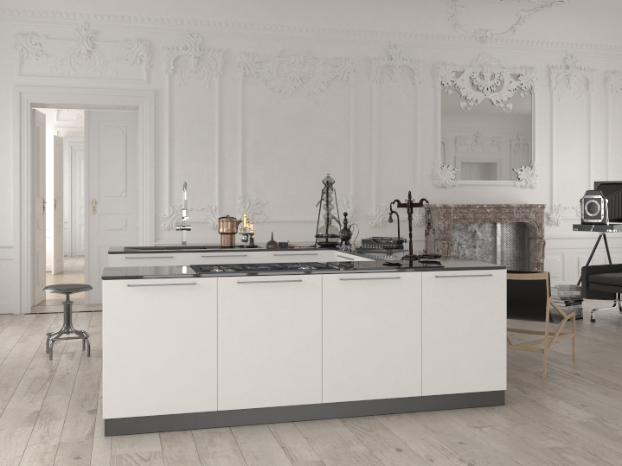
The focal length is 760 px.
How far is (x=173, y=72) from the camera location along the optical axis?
9116mm

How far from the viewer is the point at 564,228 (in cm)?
1050

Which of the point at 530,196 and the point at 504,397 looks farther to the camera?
the point at 530,196

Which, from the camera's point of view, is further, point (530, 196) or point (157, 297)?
point (530, 196)

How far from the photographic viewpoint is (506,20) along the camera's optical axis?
1001cm

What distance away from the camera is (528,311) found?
5.82m

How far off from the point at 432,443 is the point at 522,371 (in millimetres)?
1933

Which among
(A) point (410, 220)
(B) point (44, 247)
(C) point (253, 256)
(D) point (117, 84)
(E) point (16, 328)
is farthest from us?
(B) point (44, 247)

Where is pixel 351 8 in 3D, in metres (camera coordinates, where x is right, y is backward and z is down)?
(0.51, -9.47, -2.82)

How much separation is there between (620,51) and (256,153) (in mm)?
5401

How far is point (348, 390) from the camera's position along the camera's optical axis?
4611mm

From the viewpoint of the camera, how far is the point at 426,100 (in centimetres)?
994

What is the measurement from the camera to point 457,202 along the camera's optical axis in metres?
10.1

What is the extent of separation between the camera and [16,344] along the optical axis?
23.0 feet

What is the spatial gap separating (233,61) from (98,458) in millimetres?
6272

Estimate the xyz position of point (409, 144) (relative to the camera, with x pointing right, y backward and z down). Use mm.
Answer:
(1287, -9906, -1152)

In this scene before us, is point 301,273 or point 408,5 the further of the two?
point 408,5

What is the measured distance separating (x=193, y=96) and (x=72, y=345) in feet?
11.7

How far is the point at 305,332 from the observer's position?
4.53 meters

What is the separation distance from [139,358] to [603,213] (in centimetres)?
613

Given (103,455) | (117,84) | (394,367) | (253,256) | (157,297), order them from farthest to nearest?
(117,84), (253,256), (394,367), (157,297), (103,455)

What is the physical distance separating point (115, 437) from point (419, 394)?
1.80m

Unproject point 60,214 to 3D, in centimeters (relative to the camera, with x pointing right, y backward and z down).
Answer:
(-443, -1368, -33)
